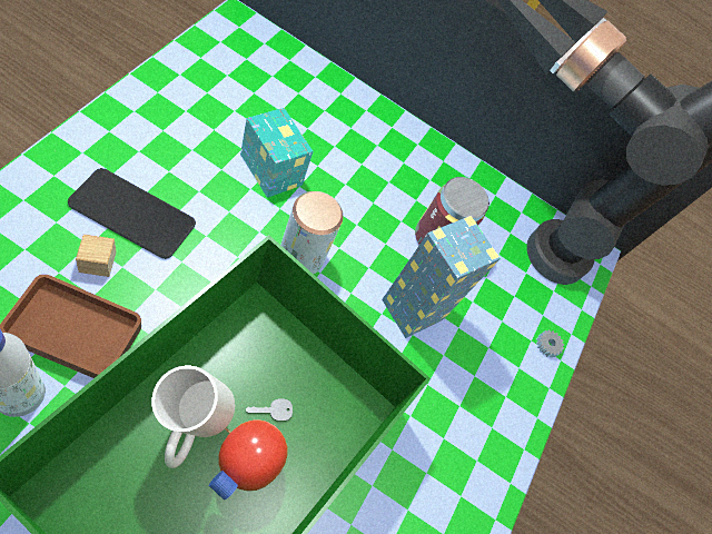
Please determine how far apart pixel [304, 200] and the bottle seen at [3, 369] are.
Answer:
Roughly 379 mm
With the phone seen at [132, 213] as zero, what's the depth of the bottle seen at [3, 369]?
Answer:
Roughly -251 mm
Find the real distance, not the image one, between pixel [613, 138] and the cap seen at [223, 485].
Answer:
Roughly 725 mm
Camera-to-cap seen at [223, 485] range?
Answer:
Roughly 667 mm
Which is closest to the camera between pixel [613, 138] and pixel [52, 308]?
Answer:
Pixel [52, 308]
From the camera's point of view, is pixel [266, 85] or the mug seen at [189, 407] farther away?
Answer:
Pixel [266, 85]
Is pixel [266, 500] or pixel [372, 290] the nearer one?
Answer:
Pixel [266, 500]
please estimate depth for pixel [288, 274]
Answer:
Roughly 786 mm
